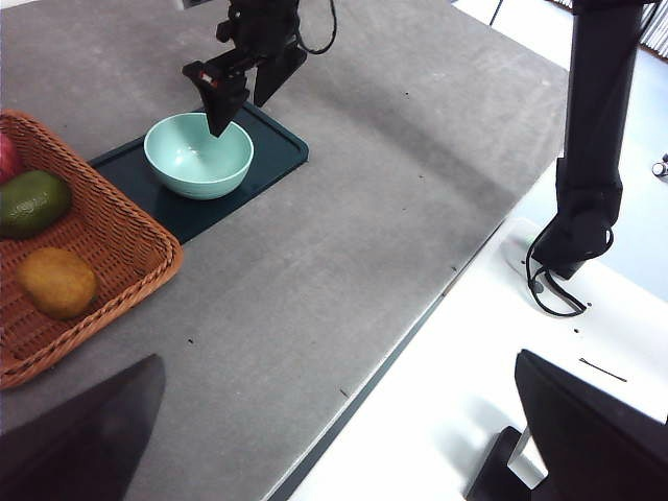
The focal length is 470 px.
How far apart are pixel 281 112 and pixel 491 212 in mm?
341

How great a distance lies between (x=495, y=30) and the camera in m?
1.013

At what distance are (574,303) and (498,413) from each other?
0.636 feet

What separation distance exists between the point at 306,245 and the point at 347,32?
51.7 cm

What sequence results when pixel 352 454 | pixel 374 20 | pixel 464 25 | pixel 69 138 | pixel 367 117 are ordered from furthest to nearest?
pixel 464 25 → pixel 374 20 → pixel 367 117 → pixel 69 138 → pixel 352 454

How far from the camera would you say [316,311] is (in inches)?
20.34

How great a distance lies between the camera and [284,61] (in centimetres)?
54.9

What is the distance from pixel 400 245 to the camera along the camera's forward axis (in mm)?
598

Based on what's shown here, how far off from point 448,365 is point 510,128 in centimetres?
47.6

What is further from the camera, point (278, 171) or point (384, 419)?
point (278, 171)

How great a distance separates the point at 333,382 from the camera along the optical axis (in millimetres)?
471

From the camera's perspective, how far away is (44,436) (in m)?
0.083

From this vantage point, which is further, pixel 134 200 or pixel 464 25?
pixel 464 25

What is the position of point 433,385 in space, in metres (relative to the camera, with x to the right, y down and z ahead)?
(0.095, 0.139, 0.490)

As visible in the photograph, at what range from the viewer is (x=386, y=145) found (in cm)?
71.2

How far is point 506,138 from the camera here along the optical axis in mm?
785

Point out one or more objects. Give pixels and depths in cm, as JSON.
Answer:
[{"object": "golden fruit", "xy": [57, 283], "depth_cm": 41.9}, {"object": "grey desk", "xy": [365, 231], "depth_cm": 60.1}, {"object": "green fruit", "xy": [31, 201], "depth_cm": 46.3}, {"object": "dark plate", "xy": [273, 157], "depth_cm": 64.5}, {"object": "brown wicker basket", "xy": [116, 245], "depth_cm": 49.4}, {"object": "mint-green bowl", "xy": [199, 157], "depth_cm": 60.7}]

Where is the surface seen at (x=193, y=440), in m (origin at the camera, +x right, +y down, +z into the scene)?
(-0.129, 0.165, 0.415)
